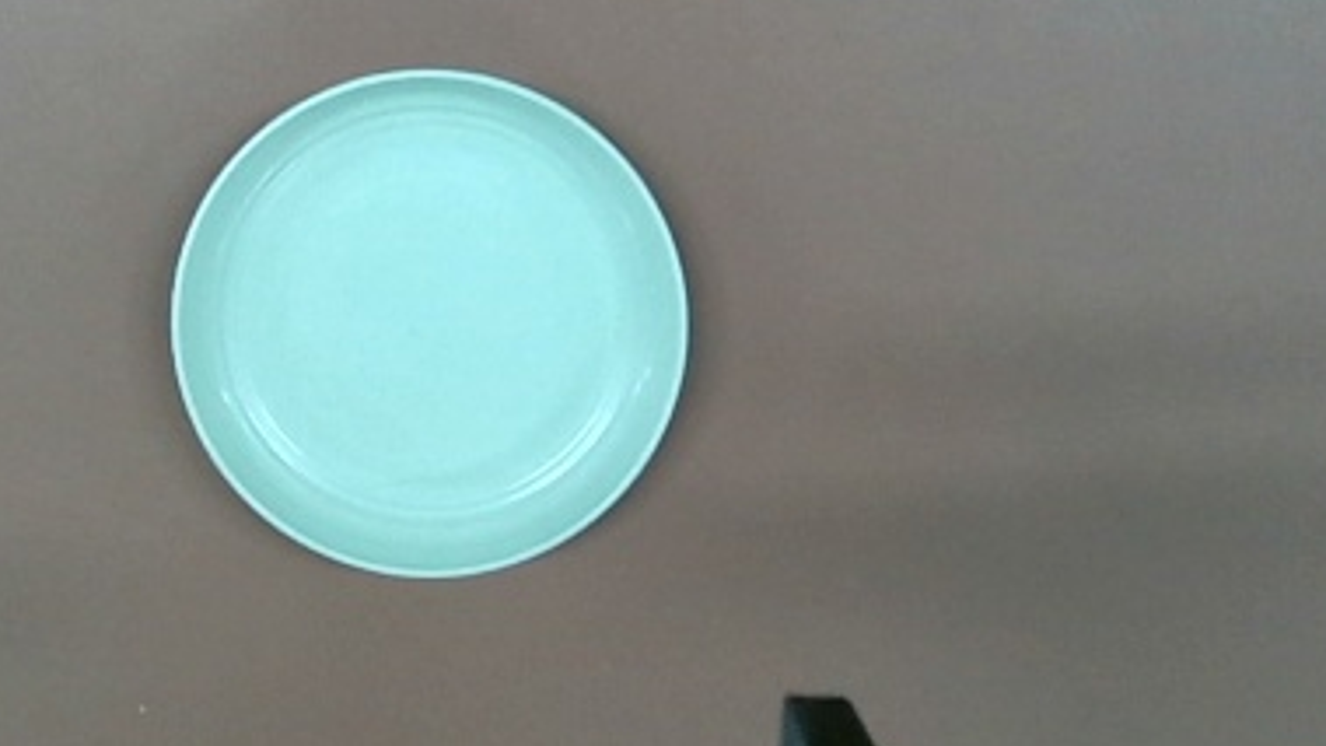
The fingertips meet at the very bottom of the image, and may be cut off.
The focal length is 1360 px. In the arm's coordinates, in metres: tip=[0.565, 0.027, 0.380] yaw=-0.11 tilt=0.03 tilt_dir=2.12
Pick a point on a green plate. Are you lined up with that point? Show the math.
Green plate: pixel (432, 320)
Where the gripper would land: (465, 294)
Error right in the picture ≈ -0.013 m
Error up in the picture ≈ -0.009 m
Picture right, in the arm's axes = (cos(yaw), sin(yaw)) = (cos(-0.11), sin(-0.11)) = (0.994, -0.110)
Picture up, in the arm's axes = (-sin(yaw), cos(yaw)) = (0.110, 0.994)
Move = error right · picture right + error up · picture up = -0.013 · (0.994, -0.110) + (-0.009) · (0.110, 0.994) = (-0.014, -0.008) m
Goal = tip + move = (0.565, 0.027) + (-0.014, -0.008) = (0.551, 0.019) m
Length of the move = √((-0.014)² + (-0.008)²) = 0.016 m
Lined up (within 0.02 m)? 0.016 < 0.02, so yes
